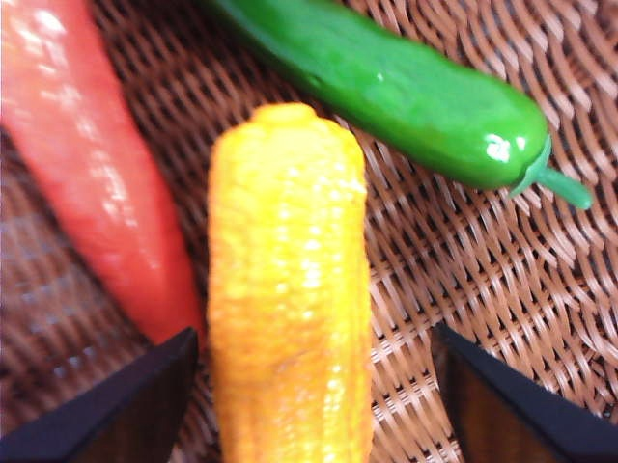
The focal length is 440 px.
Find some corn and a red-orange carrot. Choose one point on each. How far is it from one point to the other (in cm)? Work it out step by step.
Corn: at (289, 289), depth ≈ 11.0 cm
Red-orange carrot: at (87, 183), depth ≈ 12.6 cm
Gap in the image plane ≈ 6.5 cm
Depth gap = 12.6 − 11.0 = 1.6 cm
Total distance = √(gap in the image plane² + depth gap²) = √(6.5² + 1.6²) = 6.7 cm
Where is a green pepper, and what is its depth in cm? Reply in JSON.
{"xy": [405, 87], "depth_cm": 13.5}
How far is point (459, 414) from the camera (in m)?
0.104
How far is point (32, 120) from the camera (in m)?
0.120
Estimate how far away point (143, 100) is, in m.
0.159
